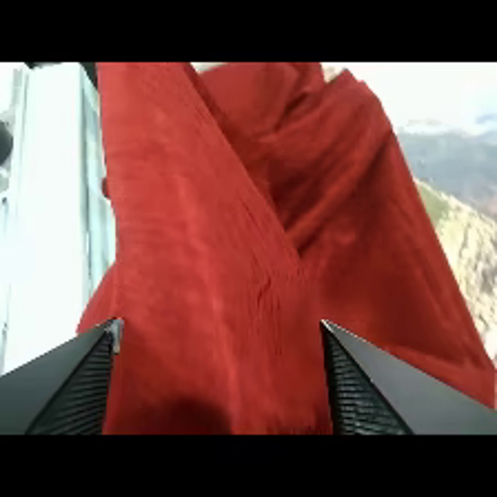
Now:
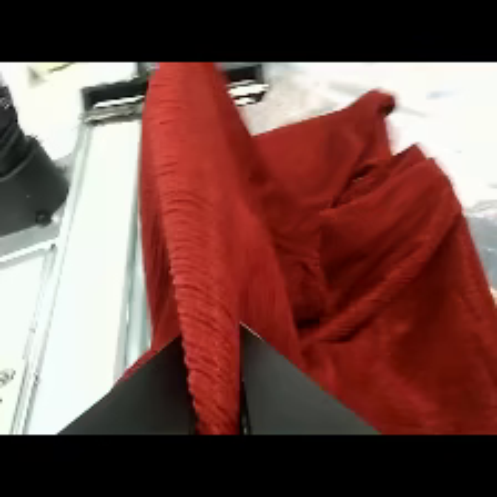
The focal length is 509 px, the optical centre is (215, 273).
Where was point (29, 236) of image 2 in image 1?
out of view
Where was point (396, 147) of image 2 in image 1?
[329, 73]
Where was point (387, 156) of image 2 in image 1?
[320, 83]
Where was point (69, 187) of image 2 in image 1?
[12, 140]
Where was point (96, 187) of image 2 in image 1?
[40, 138]
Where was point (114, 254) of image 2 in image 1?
[67, 200]
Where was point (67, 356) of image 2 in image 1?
[34, 299]
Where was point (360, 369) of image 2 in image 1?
[310, 276]
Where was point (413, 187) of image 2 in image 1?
[346, 107]
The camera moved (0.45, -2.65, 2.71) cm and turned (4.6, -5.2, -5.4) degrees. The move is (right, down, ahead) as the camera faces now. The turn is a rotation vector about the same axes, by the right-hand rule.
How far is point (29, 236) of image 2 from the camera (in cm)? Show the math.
Same point in image 1: out of view, so can't triangulate
Depth ≈ 65.1 cm
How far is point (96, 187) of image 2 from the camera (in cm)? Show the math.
Same point in image 1: (40, 138)
Lens distortion: small
Corrected for the turn = (40, 138) rotated by (-4.6, 5.2, 5.4) degrees = (104, 171)
Disparity in y = 171 - 187 = -16 px
Pixels from centre = 171 - 273 = -102 px
Depth = (focal length × move down - pixels from centre × move ahead) / disparity = (509 × (-2.65) - (-102) × 2.71) / (-16) = (-1348.85 - (-276.42)) / (-16) = -1072.43 / (-16) = 67.0 cm
